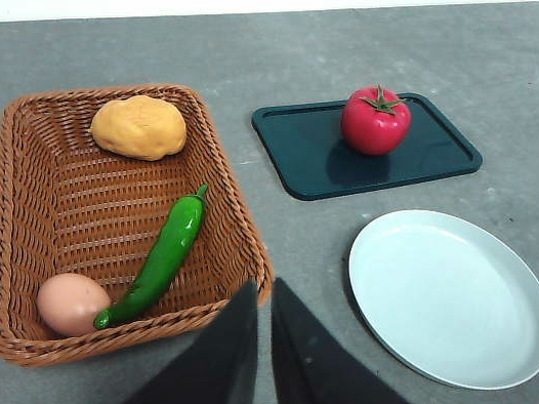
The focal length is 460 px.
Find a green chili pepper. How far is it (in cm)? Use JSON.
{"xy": [163, 257], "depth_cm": 38.5}
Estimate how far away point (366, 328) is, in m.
0.407
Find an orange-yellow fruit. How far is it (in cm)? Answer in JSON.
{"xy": [139, 125], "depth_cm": 46.0}
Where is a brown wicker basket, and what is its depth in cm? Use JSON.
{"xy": [19, 232], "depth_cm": 37.3}
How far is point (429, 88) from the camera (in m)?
0.719
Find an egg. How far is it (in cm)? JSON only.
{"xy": [71, 305], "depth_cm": 33.7}
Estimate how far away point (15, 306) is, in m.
0.328
